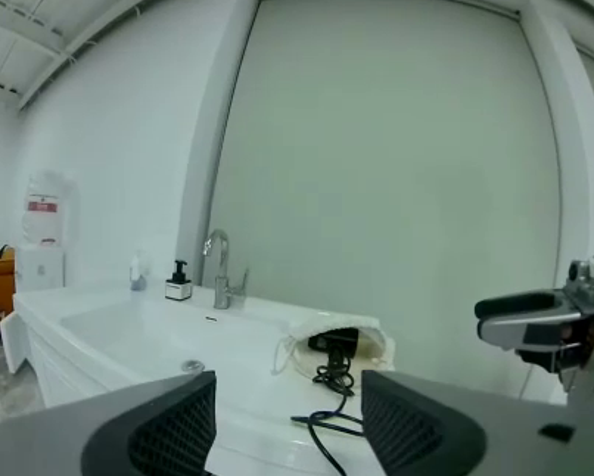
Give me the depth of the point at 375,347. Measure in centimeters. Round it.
Roughly 41 cm

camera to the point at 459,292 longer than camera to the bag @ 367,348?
Yes

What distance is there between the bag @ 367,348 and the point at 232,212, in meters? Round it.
Roughly 0.77 m

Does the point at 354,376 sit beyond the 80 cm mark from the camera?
No

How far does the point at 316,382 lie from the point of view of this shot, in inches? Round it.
Roughly 14 in

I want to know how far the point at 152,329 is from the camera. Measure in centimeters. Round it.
Roughly 65 cm

